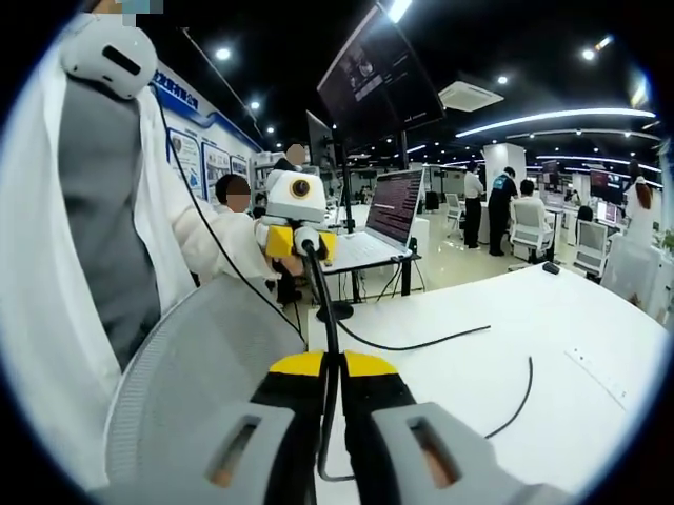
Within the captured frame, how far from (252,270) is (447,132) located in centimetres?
572.4

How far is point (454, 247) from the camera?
3.46 m

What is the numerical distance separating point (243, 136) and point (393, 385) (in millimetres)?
4257

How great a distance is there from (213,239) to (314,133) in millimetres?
1177

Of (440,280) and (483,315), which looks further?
(440,280)

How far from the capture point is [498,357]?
0.34m

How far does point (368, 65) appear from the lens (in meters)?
0.46

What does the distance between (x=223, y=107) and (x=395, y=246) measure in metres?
3.42

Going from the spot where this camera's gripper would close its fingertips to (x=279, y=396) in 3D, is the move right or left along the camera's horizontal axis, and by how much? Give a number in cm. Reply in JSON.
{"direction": "left", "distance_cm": 2.5}

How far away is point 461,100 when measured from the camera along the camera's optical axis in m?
2.31

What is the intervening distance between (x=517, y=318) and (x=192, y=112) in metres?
3.00

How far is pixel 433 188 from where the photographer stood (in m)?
5.16

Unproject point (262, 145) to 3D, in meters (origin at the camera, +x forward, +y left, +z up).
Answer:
(4.345, 1.643, 2.411)

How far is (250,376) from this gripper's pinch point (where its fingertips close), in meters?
0.23

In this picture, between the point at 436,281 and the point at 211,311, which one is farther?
the point at 436,281

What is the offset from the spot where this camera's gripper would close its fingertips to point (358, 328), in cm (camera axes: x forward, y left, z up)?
(41.4, -5.2, -12.9)

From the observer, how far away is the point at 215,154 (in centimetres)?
240.5

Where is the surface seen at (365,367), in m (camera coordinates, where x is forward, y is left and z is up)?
(0.089, -0.013, -0.051)

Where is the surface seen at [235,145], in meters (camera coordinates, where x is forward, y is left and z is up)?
(3.114, 1.685, 1.802)

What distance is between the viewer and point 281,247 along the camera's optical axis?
211 mm

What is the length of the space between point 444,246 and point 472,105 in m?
2.51

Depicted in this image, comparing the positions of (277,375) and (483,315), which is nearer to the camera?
(277,375)

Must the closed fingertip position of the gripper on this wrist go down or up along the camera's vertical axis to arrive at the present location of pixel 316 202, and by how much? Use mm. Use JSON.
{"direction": "up", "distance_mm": 122}

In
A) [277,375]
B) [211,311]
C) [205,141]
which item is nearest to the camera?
[277,375]

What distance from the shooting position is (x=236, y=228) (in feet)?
1.15

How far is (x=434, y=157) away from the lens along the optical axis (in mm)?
4954

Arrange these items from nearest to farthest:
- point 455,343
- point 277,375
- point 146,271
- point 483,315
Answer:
point 277,375, point 146,271, point 455,343, point 483,315
